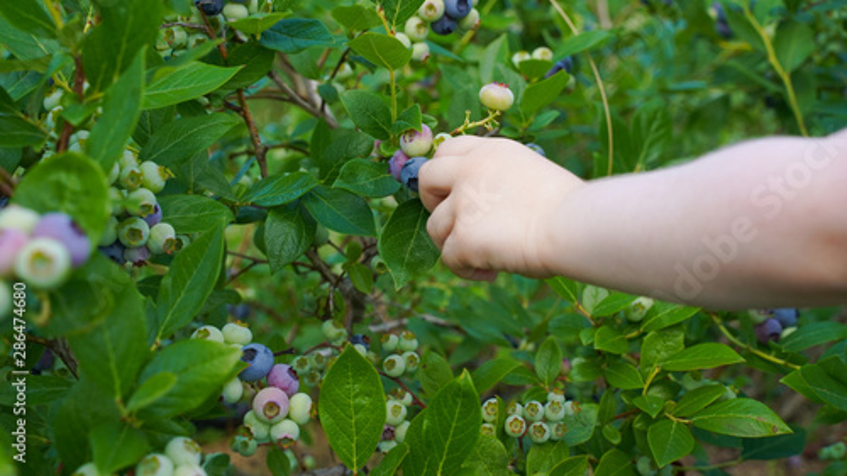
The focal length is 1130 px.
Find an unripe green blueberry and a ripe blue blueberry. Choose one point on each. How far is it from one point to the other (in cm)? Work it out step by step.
Unripe green blueberry: pixel (43, 263), depth ≈ 28.1 cm
Ripe blue blueberry: pixel (65, 236), depth ≈ 28.6 cm
Difference across the image ≈ 0.8 cm
Depth difference = 28.6 − 28.1 = 0.5 cm
Total distance = √(difference across the image² + depth difference²) = √(0.8² + 0.5²) = 0.9 cm
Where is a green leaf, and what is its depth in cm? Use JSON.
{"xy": [353, 409], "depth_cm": 38.9}
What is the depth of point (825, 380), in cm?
44.4
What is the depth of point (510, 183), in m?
0.373
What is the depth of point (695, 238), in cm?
32.7
